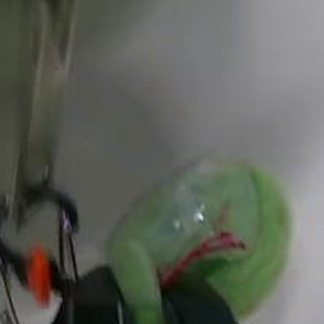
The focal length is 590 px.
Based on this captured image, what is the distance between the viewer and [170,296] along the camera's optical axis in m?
0.078

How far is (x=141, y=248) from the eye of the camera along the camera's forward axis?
8.1 cm

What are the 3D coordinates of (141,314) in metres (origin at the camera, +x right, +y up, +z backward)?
(-0.003, -0.019, -0.073)

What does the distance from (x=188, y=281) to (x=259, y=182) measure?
3.3cm

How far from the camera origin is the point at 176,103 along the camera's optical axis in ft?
0.509

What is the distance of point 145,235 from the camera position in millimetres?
89

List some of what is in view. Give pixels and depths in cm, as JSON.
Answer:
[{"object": "green plush keychain", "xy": [220, 230], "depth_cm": 10.0}]

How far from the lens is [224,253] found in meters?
0.100

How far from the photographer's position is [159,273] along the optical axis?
82mm

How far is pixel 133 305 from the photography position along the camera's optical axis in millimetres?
74

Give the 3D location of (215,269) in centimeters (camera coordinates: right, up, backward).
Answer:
(0.9, -1.8, -10.0)

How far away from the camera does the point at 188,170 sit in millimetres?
149
